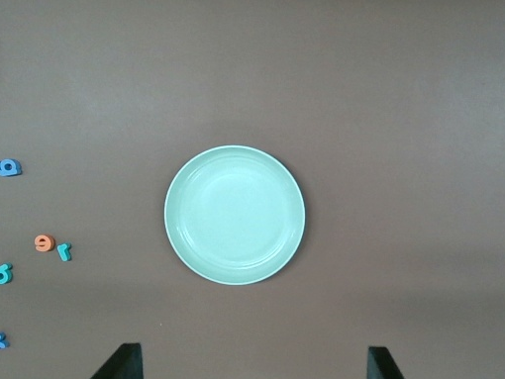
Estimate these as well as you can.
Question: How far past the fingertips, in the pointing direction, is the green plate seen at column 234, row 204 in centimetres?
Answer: 39.9

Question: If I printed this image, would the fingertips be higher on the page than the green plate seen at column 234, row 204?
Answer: no

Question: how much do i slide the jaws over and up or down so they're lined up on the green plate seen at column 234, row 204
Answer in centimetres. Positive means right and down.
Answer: [-5.7, -3.0]

